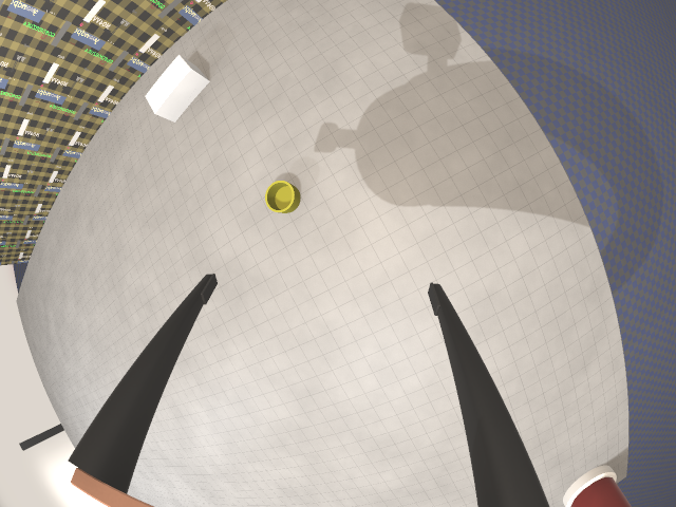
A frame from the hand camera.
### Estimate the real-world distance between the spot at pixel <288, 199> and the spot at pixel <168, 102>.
around 21.4cm

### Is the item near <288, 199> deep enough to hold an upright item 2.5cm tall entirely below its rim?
no

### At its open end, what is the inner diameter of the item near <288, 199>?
around 2.7cm

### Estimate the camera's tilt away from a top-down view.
around 14 deg

